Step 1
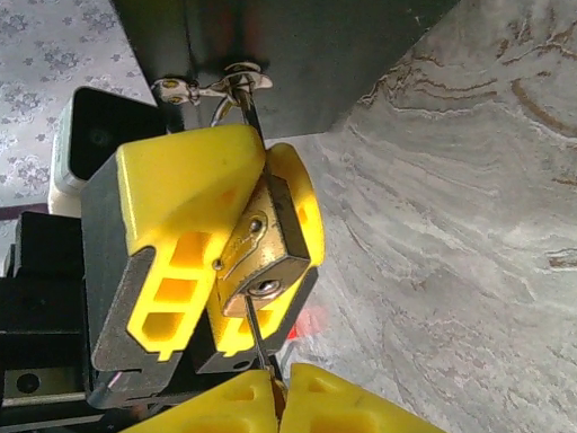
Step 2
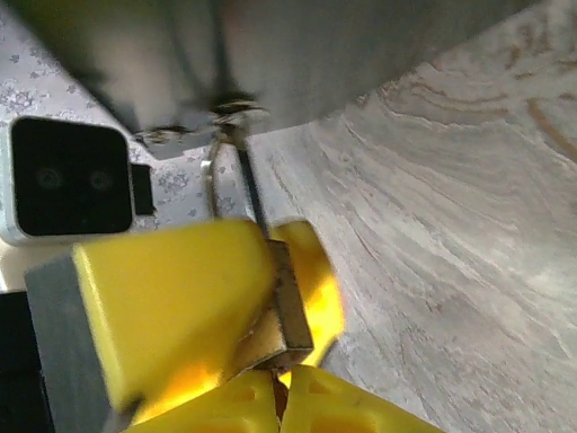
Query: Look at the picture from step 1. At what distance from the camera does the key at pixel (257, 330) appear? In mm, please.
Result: 115 mm
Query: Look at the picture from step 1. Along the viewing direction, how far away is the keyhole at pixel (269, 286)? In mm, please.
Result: 112 mm
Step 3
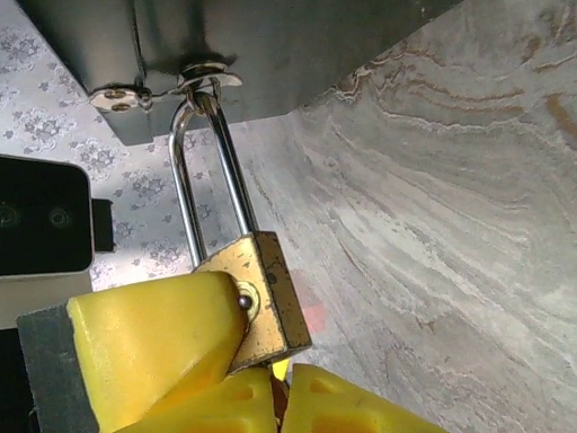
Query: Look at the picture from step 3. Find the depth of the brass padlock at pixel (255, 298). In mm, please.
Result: 89 mm
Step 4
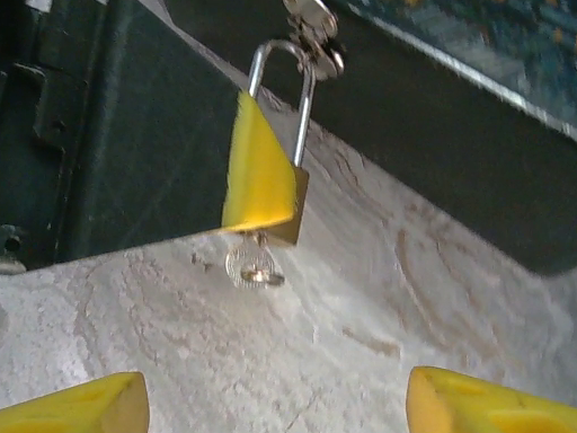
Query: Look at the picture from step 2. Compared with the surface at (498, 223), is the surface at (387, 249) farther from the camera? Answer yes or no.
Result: yes
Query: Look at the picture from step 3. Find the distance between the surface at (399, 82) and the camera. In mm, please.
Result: 135 mm
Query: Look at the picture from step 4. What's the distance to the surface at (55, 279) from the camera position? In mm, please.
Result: 203 mm
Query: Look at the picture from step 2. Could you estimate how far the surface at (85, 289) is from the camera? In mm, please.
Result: 86 mm
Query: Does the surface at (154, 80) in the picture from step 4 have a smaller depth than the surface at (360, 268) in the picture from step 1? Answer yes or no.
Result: yes
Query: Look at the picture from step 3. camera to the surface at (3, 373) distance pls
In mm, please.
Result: 122 mm
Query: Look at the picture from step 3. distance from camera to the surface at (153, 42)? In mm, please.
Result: 90 mm
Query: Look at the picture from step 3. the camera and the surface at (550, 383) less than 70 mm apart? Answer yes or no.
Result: no
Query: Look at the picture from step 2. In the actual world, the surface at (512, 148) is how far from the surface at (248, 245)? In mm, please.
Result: 68 mm
